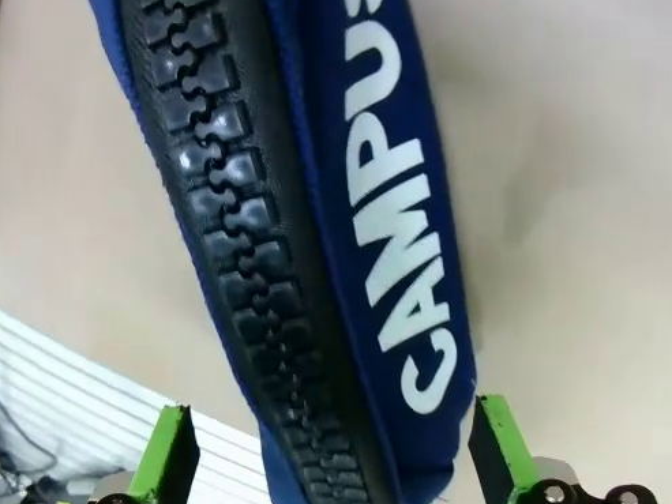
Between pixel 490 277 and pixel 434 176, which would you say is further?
pixel 490 277

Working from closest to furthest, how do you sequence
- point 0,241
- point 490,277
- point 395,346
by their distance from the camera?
point 395,346 < point 490,277 < point 0,241

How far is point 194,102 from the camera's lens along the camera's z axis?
0.252 feet

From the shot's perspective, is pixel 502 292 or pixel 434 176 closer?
pixel 434 176

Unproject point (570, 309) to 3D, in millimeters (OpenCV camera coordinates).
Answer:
(95, 22, 186)

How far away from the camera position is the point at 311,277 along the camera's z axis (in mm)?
88

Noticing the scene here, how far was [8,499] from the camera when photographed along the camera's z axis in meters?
0.543

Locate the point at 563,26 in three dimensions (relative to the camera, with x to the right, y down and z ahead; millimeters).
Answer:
(75, -74, 140)

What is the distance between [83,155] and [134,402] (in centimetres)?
34.8

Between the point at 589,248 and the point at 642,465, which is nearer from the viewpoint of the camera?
the point at 589,248

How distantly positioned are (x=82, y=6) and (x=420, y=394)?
0.189 metres

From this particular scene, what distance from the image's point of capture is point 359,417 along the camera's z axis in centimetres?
10.4

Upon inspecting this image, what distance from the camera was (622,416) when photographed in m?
0.207

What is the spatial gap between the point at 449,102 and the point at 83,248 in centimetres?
16.6

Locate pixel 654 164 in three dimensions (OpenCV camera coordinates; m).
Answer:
(0.117, -0.034, 0.154)

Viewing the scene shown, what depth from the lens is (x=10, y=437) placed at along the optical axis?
0.527 meters

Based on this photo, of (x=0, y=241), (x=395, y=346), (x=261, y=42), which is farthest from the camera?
(x=0, y=241)

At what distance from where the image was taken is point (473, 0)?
141 mm

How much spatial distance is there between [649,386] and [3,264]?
1.074ft

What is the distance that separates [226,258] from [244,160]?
1.8cm

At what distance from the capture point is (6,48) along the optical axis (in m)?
0.164

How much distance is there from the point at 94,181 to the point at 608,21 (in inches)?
8.00

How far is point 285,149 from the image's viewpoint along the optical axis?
80 millimetres
